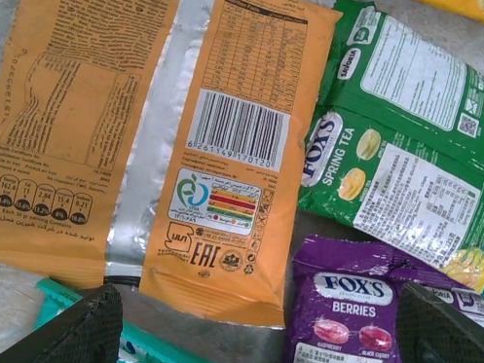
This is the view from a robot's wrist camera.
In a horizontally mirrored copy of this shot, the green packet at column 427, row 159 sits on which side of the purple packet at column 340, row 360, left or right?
left
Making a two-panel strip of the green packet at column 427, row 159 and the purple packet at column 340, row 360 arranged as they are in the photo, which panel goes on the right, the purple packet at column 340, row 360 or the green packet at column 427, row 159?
the green packet
